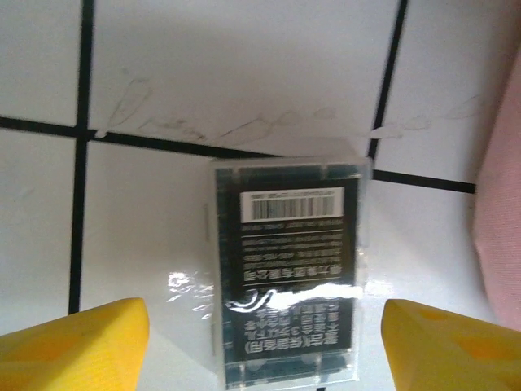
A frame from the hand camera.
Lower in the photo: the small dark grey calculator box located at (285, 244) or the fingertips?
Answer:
The fingertips.
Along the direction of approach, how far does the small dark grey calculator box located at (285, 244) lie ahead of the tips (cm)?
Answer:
2.2 cm.
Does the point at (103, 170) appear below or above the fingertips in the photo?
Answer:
Above.
